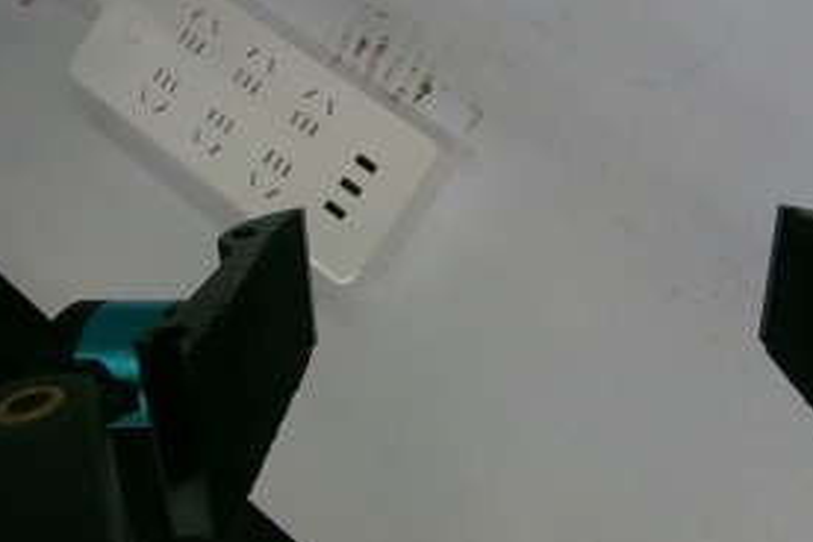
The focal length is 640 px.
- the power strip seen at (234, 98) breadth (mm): 91
